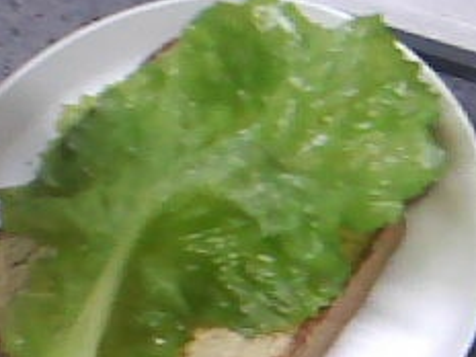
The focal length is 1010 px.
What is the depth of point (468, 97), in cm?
32.4
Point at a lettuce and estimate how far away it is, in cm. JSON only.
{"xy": [195, 197], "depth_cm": 28.3}
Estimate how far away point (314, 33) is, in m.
0.300
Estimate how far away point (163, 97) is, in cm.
32.3
